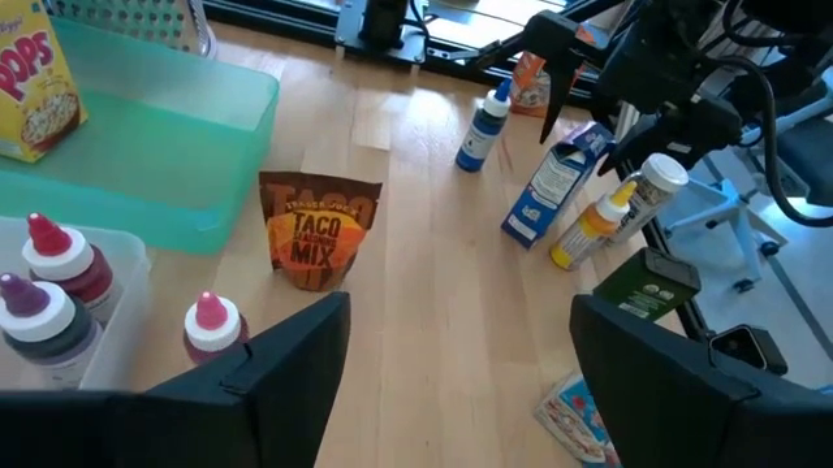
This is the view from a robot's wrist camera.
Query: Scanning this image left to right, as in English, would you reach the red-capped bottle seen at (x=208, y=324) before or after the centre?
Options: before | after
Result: before
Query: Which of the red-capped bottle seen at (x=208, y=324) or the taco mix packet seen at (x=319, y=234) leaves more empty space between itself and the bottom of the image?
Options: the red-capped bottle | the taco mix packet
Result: the taco mix packet
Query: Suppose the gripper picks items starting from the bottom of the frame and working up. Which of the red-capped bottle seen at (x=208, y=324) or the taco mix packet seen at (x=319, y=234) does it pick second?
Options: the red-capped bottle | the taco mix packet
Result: the taco mix packet
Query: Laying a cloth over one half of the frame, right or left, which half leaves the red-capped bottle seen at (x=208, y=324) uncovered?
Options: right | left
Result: right
